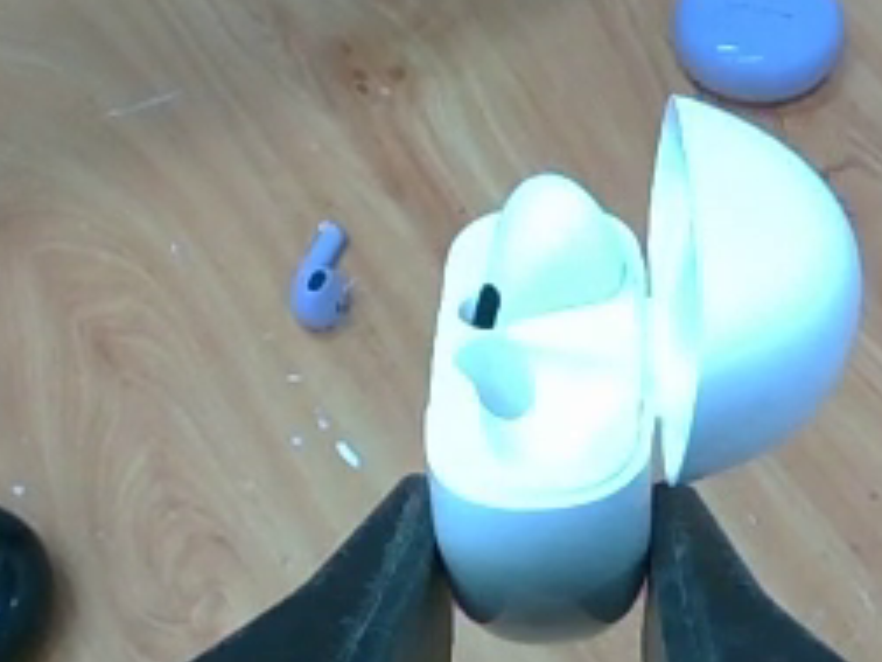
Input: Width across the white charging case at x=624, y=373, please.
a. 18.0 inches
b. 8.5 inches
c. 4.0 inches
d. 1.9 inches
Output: d. 1.9 inches
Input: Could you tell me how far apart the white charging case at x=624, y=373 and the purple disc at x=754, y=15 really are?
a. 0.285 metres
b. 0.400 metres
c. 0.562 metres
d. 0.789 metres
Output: a. 0.285 metres
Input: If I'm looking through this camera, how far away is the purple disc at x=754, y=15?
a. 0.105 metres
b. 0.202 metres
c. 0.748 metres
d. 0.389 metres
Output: d. 0.389 metres
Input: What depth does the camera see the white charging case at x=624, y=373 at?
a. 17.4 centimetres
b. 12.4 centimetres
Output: b. 12.4 centimetres
